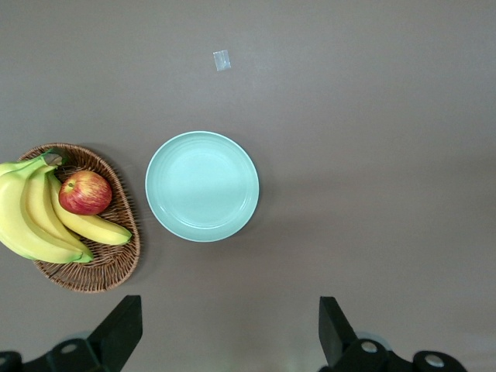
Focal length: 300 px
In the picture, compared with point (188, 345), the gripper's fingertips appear higher.
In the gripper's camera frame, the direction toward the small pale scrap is up.
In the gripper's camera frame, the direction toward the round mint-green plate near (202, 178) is up.
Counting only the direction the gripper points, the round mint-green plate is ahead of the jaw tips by 38.3 cm.
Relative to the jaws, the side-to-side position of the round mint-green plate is 7.6 cm left.
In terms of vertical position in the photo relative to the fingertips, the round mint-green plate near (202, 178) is further up.
